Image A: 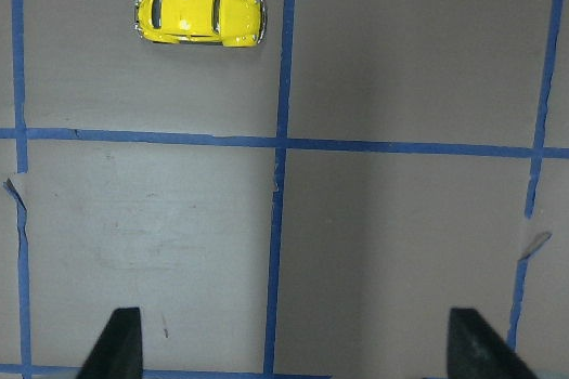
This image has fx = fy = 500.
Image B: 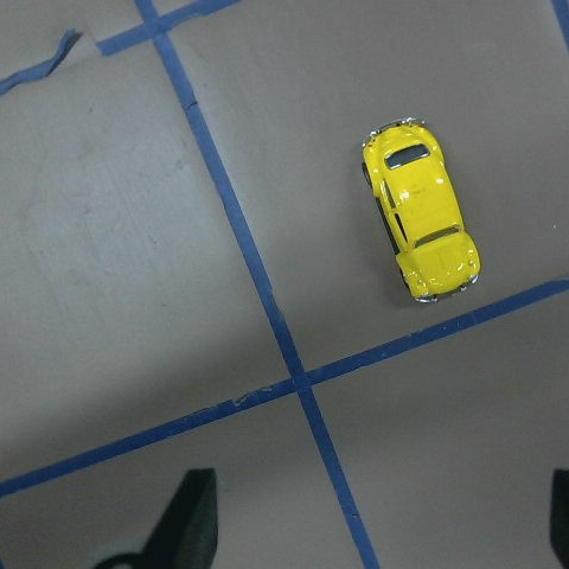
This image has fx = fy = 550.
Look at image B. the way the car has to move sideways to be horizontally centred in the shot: left.
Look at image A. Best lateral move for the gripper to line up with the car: left.
